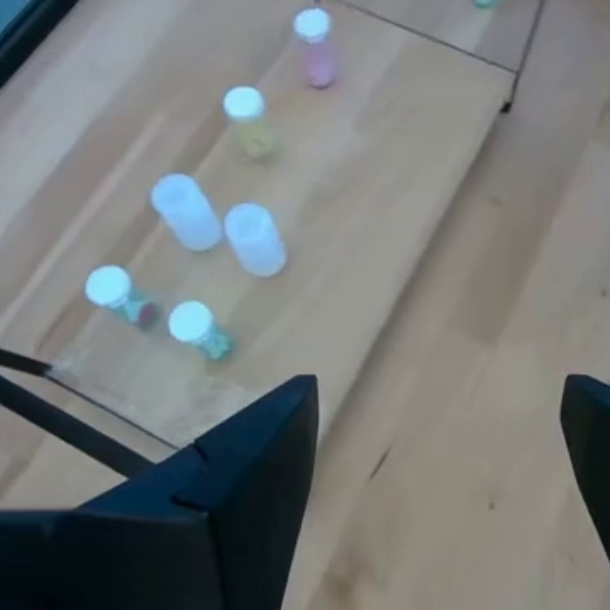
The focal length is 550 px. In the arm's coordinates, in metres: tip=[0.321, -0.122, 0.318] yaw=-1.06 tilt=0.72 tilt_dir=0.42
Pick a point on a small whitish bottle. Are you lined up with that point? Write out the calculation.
Small whitish bottle: at (114, 293)
Where the gripper would land if lowered vertically: (370, 492)
Gap right in the image: about -0.169 m
Gap up in the image: about 0.114 m
Image right, in the arm's axes = (cos(yaw), sin(yaw)) = (cos(-1.06), sin(-1.06)) = (0.489, -0.872)
Image up, in the arm's axes = (-sin(yaw), cos(yaw)) = (0.872, 0.489)
Move = gap right * image right + gap up * image up = -0.169 * (0.489, -0.872) + 0.114 * (0.872, 0.489) = (0.017, 0.203) m
New position = tip + move = (0.321, -0.122) + (0.017, 0.203) = (0.338, 0.081) m
Length of the move = sqrt(0.017^2 + 0.203^2) = 0.204 m
Lined up (within 0.02 m)? 0.204 >= 0.02, so no
